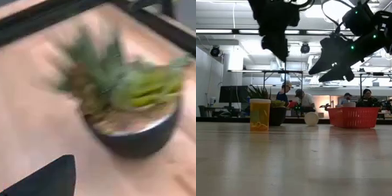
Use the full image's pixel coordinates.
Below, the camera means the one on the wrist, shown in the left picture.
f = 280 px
**Relative to the camera, is the small green potted plant seen at column 127, row 99 nearer than pixel column 13, row 60? Write 1 for yes and 0 for no.**
1

**Along the viewing direction, how far away is pixel column 102, row 80? Reply in plain English.**
Pixel column 102, row 80 sits about 9.9 in away.

**What's the depth of pixel column 17, row 52 in this frame? Reply in plain English.**
Estimated at 20.2 in.

